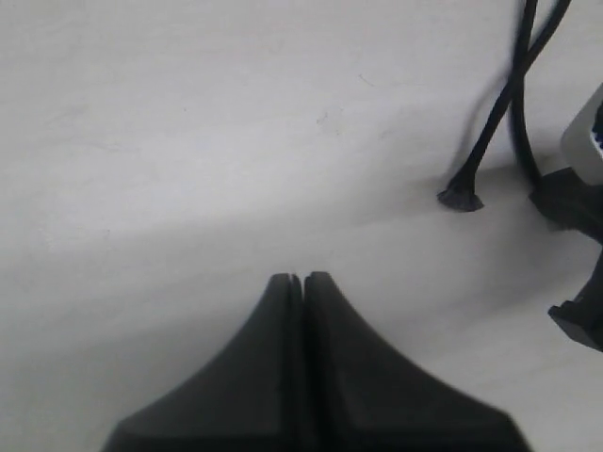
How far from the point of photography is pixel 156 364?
0.25 metres

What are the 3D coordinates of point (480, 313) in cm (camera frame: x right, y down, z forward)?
(11.3, 6.8, 29.2)

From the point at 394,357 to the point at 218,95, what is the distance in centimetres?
21.6

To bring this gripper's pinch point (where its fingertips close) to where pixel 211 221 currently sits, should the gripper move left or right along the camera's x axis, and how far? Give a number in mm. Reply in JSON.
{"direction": "left", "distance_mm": 52}

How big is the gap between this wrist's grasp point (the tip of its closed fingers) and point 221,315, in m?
0.15

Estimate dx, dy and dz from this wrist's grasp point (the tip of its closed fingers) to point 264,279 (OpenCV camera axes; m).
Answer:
(-0.022, 0.011, 0.147)

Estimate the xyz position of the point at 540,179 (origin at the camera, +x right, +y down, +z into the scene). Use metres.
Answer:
(0.155, -0.017, 0.301)

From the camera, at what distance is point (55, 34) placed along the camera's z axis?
0.25 m

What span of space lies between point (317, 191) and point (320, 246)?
0.03 metres

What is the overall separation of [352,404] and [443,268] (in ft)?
0.80

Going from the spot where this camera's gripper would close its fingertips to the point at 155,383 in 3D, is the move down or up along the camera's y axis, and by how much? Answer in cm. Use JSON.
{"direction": "down", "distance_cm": 6.5}

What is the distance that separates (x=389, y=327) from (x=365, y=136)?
0.12 m

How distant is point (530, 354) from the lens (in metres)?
0.30

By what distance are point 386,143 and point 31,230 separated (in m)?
0.20

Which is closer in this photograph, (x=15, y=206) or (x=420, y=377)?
(x=420, y=377)

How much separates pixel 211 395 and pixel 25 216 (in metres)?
0.22

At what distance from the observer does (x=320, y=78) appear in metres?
0.28

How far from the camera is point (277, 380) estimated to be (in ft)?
0.22

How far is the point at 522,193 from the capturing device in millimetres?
301

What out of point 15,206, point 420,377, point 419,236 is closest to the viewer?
point 420,377

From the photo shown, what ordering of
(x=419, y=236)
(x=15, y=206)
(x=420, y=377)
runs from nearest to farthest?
(x=420, y=377)
(x=15, y=206)
(x=419, y=236)

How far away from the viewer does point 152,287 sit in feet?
0.83

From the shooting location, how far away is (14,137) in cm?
24.4

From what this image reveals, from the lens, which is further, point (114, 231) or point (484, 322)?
point (484, 322)

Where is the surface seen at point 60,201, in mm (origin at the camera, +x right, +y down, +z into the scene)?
(-126, -2, 247)

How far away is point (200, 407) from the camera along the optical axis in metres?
0.06
